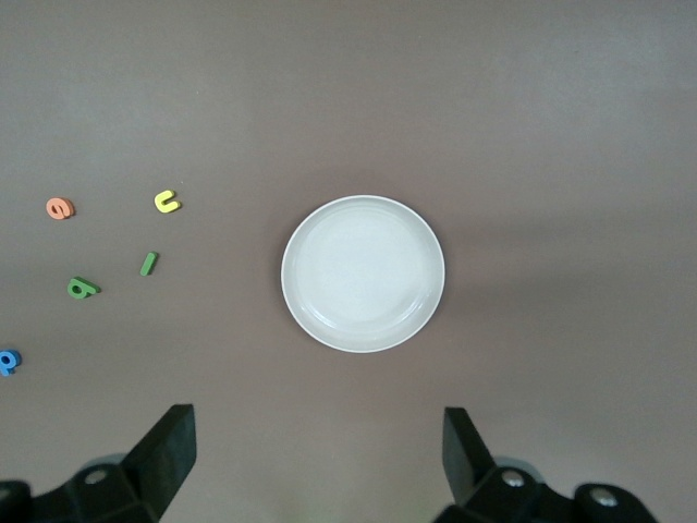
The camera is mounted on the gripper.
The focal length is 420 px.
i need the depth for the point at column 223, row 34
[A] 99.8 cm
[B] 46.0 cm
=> [B] 46.0 cm
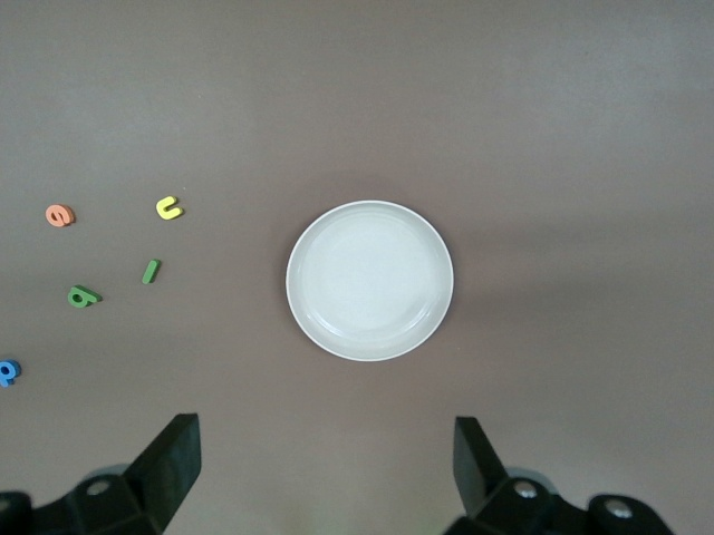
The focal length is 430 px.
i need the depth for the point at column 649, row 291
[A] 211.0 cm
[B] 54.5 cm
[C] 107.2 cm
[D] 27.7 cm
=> [B] 54.5 cm
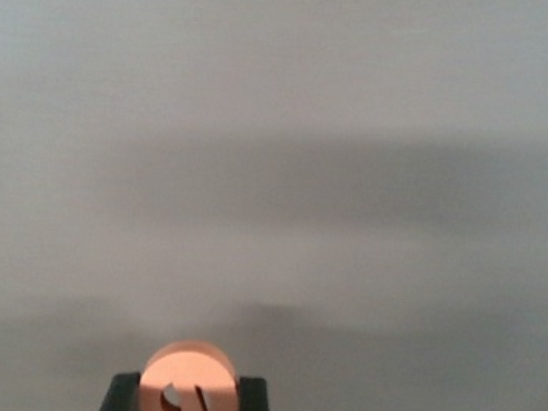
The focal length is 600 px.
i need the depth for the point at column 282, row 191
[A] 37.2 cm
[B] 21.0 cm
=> [B] 21.0 cm
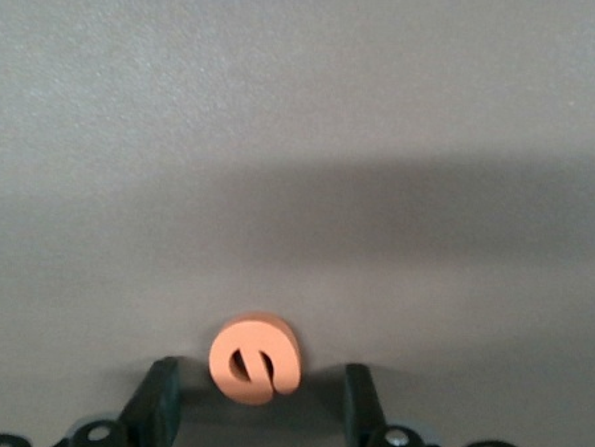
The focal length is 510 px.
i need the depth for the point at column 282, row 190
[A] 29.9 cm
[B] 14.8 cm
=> [B] 14.8 cm
